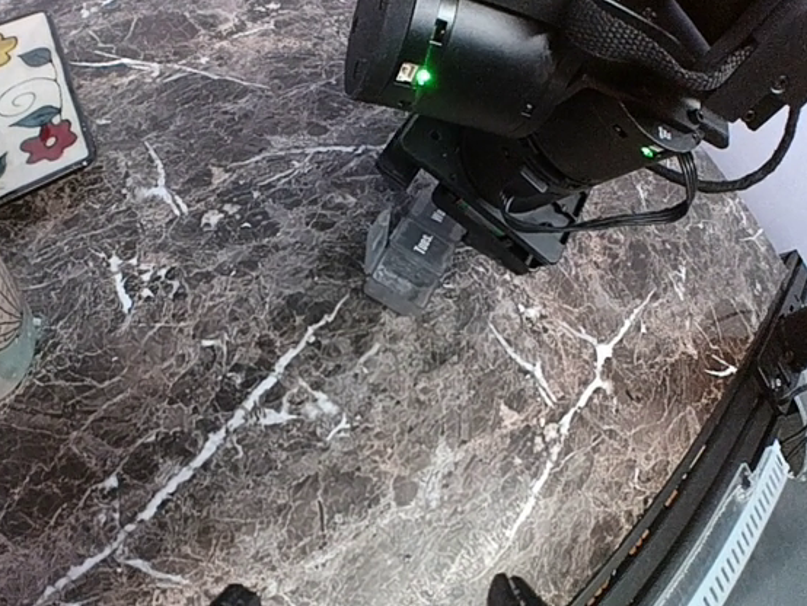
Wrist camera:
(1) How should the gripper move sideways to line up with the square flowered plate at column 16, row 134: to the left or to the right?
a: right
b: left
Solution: b
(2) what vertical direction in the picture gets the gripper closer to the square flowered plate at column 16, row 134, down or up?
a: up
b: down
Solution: a
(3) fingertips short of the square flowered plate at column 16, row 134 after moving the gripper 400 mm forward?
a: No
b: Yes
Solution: a
